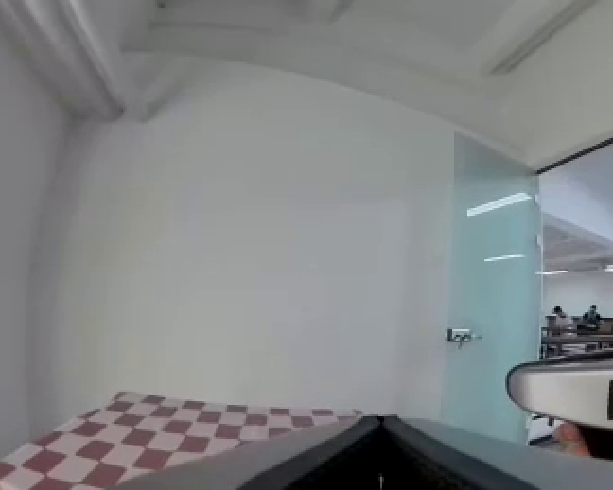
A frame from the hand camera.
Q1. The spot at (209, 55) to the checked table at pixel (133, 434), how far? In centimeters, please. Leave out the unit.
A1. 201.5

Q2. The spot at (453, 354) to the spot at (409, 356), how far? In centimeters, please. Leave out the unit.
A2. 26.6

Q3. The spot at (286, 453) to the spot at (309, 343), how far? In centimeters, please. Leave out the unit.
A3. 145.9

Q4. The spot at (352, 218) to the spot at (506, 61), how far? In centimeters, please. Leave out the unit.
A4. 229.1

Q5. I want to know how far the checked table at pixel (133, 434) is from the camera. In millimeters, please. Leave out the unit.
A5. 592

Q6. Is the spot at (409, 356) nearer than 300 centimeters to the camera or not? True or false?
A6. True

